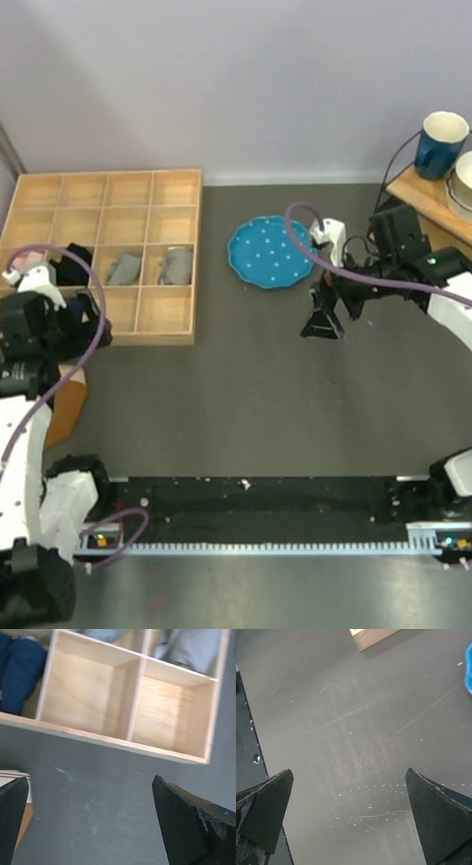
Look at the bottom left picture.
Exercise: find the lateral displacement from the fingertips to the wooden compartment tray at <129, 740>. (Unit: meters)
0.048 meters right.
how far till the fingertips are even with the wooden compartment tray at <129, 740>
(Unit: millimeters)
99 millimeters.
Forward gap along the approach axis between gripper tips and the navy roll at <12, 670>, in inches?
5.5 inches.
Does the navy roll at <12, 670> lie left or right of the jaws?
Left.
